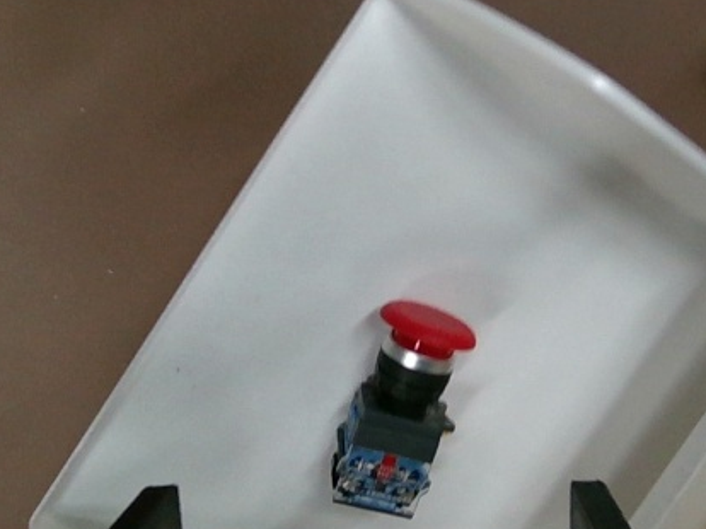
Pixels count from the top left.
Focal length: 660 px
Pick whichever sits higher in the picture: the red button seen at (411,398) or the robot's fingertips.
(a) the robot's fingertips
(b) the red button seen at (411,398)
(b)
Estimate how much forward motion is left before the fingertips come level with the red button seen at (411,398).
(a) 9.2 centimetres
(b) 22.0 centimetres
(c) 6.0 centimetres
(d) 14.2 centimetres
(a)
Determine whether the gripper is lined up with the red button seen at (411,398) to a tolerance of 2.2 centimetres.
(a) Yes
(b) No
(a)
